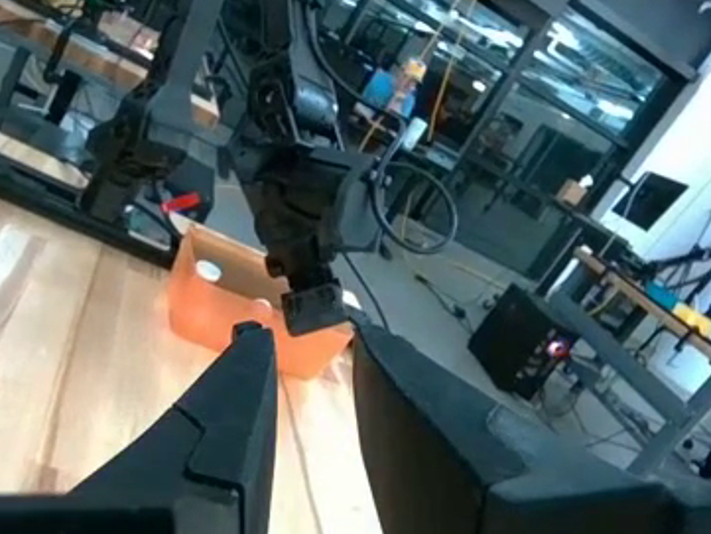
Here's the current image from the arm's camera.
**Identify the one closer to the camera: point (308, 164) or point (623, 134).**
Point (308, 164) is in front.

**Is it the case that point (635, 97) is closer to the camera than point (361, 188)?**
Nope

**Point (463, 330) is how far from the camera (m)?**
I'd say 4.11 m.

**Figure out whether point (221, 426) or point (623, 123) is nearer the camera.**
Point (221, 426) is nearer.

**Point (463, 330) from point (308, 164), distance (m)?**
3.68 m or so.

**I need the actual distance from point (361, 188) to point (623, 134), not the on-screen one. Answer in m.**
Around 5.38 m.

